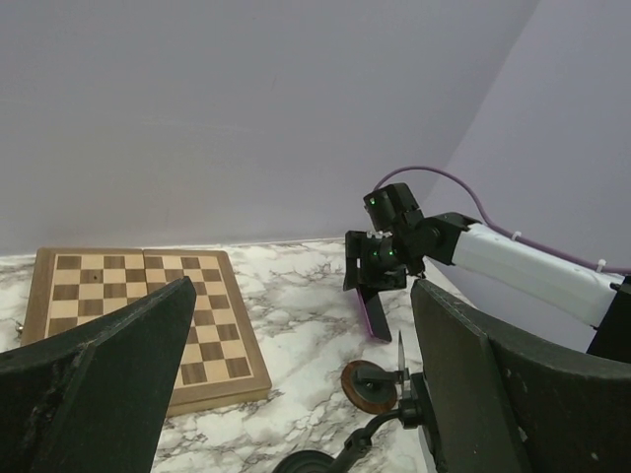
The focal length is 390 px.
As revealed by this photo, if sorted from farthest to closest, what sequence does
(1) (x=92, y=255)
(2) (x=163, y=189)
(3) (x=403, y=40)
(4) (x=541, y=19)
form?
1. (4) (x=541, y=19)
2. (3) (x=403, y=40)
3. (2) (x=163, y=189)
4. (1) (x=92, y=255)

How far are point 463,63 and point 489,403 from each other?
867 millimetres

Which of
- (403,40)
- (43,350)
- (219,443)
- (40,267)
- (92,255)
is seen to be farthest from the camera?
(403,40)

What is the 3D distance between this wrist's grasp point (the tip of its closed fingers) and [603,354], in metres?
0.410

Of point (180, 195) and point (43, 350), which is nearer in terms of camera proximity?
point (43, 350)

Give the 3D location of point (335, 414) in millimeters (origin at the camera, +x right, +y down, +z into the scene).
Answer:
(25, 247, 549)

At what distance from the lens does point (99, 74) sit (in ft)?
1.621

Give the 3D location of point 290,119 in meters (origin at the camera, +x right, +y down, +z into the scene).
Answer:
(-0.049, -0.214, 0.679)

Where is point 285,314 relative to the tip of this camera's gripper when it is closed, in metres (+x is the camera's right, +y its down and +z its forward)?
(-0.050, 0.109, 0.522)

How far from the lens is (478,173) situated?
3.031 feet

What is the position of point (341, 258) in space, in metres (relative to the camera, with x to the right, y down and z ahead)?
(0.053, 0.039, 0.873)

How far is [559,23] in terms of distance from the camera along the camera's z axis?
76.2cm

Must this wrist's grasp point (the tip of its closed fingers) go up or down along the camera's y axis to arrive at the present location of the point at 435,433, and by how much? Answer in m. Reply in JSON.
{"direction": "down", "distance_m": 0.146}

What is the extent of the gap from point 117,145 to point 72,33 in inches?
5.95

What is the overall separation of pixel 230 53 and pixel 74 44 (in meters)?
0.196

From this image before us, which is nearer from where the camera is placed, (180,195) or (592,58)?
(180,195)

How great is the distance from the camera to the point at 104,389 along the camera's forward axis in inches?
3.44

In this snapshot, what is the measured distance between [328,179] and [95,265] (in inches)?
18.20

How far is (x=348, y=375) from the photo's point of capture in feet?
1.978

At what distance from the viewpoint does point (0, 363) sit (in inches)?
2.88

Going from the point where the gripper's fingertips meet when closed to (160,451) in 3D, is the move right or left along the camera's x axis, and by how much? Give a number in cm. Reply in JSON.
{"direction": "left", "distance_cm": 17.2}

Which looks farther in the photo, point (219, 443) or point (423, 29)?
point (423, 29)

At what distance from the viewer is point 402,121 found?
81.7 centimetres

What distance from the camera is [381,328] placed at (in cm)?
69.6

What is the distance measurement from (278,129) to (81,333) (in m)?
0.627

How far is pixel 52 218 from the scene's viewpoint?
22.74 inches

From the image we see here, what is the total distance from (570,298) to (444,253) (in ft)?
0.510
